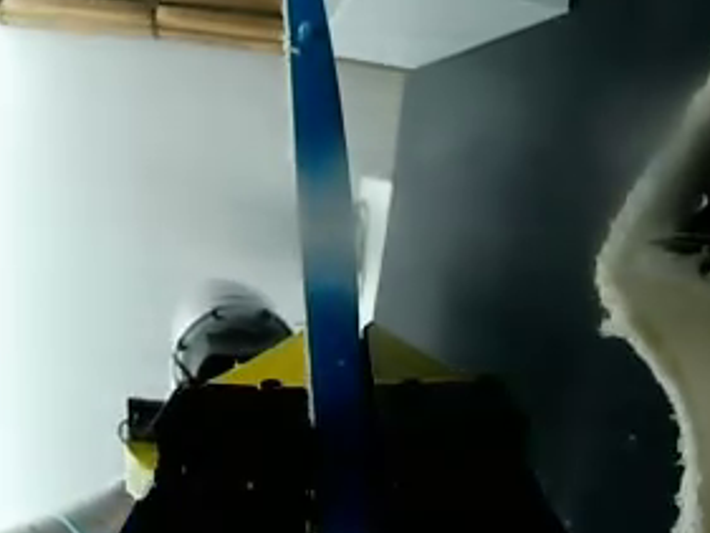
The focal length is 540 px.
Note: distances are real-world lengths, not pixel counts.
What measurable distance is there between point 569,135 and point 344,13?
22.4cm

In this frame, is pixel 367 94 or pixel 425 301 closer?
pixel 425 301

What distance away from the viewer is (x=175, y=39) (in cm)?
136.9

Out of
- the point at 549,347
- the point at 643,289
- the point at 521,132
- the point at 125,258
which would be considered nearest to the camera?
the point at 643,289

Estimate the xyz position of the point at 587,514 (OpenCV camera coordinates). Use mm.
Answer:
(129, 149, 262)

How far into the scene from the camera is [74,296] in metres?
1.504

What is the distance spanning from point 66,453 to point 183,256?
869 millimetres

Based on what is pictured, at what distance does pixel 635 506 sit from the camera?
8.92 inches

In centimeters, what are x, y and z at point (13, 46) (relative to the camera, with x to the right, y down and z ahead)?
(-107.1, -62.0, 130.7)

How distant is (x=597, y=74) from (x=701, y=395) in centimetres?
22.9

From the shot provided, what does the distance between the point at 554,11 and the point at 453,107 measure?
0.677ft

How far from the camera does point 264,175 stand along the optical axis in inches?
59.52

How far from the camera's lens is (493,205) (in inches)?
16.61

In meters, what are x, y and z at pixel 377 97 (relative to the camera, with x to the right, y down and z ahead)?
(0.068, -0.492, 1.502)

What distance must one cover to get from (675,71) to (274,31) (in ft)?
4.197

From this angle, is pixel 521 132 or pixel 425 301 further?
pixel 425 301

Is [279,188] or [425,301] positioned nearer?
[425,301]

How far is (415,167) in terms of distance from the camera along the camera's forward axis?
0.634 metres

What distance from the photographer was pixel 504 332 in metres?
0.390

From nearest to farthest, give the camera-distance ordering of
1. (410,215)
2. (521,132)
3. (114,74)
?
(521,132), (410,215), (114,74)

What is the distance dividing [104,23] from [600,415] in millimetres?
1519

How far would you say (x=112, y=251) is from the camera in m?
1.494

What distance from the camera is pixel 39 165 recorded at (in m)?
1.404
